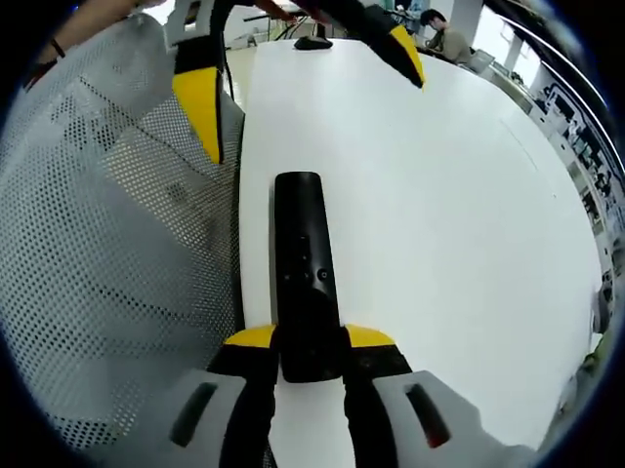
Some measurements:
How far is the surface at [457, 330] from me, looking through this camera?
Roughly 11.8 centimetres.
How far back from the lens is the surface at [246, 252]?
Roughly 14.8 centimetres.
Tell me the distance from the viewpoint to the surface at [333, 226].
Roughly 15.6 centimetres.
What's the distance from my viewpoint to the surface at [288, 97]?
Roughly 24.2 centimetres.
